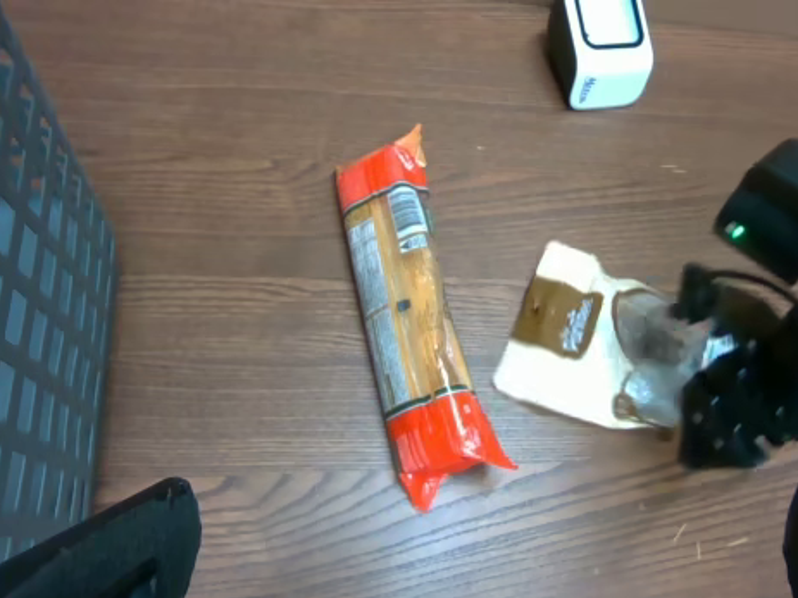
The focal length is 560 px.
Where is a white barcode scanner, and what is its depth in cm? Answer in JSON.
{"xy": [597, 37], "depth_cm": 56.5}
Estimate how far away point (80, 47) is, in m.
0.526
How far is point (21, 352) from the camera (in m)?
0.273
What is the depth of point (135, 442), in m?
0.399
